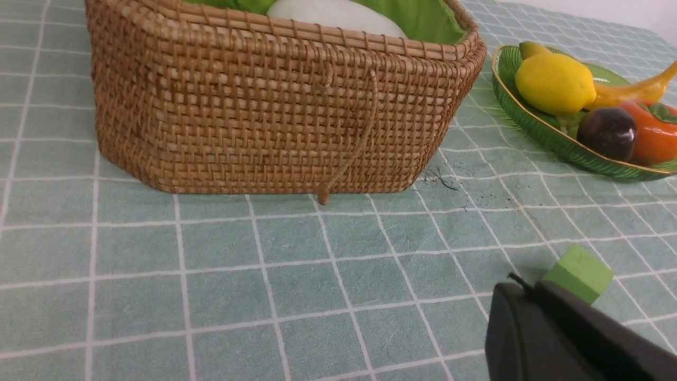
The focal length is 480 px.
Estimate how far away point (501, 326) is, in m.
0.108
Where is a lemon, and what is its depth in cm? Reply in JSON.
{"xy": [553, 78], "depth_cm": 52.9}
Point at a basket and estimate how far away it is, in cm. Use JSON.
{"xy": [255, 103], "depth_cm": 28.9}
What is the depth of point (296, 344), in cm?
27.6
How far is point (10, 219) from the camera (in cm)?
28.1
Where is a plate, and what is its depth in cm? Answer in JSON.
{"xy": [537, 123], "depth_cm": 48.0}
